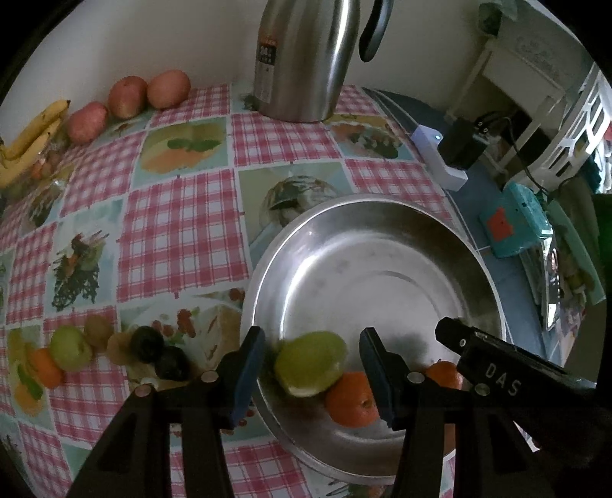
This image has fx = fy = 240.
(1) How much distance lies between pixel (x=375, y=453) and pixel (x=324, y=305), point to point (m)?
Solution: around 0.124 m
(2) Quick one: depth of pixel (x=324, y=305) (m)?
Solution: around 0.179 m
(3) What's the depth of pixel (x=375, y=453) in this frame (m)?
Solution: around 0.128 m
